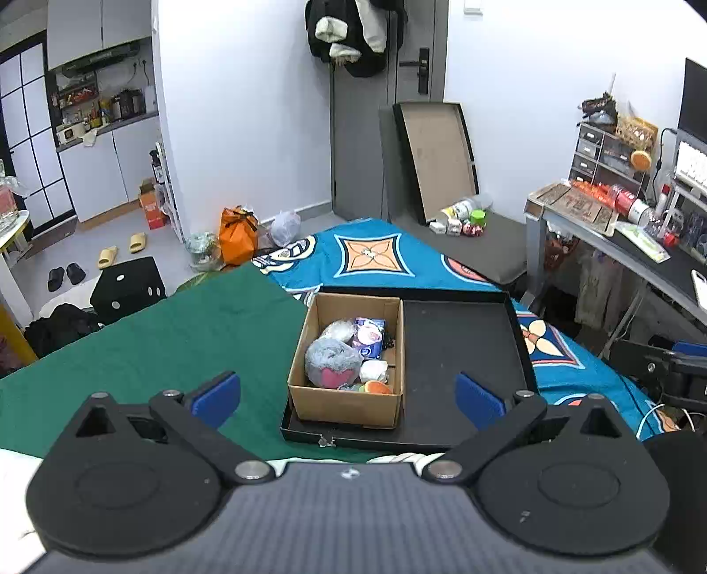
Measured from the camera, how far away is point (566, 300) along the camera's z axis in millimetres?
918

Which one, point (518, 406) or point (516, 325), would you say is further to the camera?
point (516, 325)

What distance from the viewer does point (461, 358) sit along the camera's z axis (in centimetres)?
54.7

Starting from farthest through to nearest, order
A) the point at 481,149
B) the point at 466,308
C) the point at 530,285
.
the point at 481,149 > the point at 530,285 > the point at 466,308

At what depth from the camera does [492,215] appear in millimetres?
1070

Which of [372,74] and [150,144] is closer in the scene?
[372,74]

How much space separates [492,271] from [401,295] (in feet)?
0.99

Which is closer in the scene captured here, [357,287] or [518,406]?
[518,406]

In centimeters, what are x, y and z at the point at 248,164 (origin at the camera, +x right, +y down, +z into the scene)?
(-50.3, -66.2, 151.3)

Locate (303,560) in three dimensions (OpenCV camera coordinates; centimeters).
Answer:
(-0.7, 3.9, 3.7)

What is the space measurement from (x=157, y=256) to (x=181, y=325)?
1.26 meters

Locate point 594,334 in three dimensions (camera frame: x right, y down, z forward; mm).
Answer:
(748, 120, 786)

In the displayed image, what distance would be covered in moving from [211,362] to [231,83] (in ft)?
4.32

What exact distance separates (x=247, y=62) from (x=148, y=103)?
4.761ft

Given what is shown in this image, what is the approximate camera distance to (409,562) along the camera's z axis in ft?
0.12

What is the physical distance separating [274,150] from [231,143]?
241 mm

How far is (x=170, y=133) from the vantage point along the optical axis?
1191 millimetres

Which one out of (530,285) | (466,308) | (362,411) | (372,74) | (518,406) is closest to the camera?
(518,406)

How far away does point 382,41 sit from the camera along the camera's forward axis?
1.03m

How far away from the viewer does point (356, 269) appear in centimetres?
76.2

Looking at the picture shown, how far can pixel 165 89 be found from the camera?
105.2cm

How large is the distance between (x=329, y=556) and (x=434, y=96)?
1.37 meters

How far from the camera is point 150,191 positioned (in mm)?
1748
